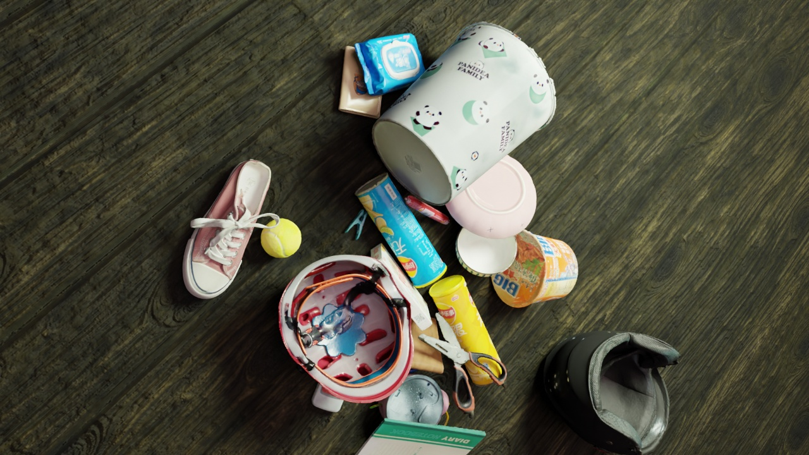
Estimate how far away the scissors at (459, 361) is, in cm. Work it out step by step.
Edge pixels: (435, 318), (507, 373)
Actual size parallel to the image plane ≈ 16.5 cm
Size in pixels = √((507 − 435)² + (373 − 318)²) = 91 px
Focal length ≈ 580 px
Depth = focal length × actual size ÷ size in pixels = 580 × 16.5 ÷ 91 = 105.2 cm
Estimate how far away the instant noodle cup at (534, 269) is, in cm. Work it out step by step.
Edge pixels: (491, 277), (577, 277)
Actual size parallel to the image plane ≈ 17.1 cm
Size in pixels = 577 − 491 = 86 px
Depth = focal length × actual size ÷ size in pixels = 580 × 17.1 ÷ 86 = 115.3 cm
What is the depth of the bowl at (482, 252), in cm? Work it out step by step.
Edge pixels: (455, 250), (517, 250)
Actual size parallel to the image plane ≈ 11.9 cm
Size in pixels = 517 − 455 = 62 px
Depth = focal length × actual size ÷ size in pixels = 580 × 11.9 ÷ 62 = 111.3 cm
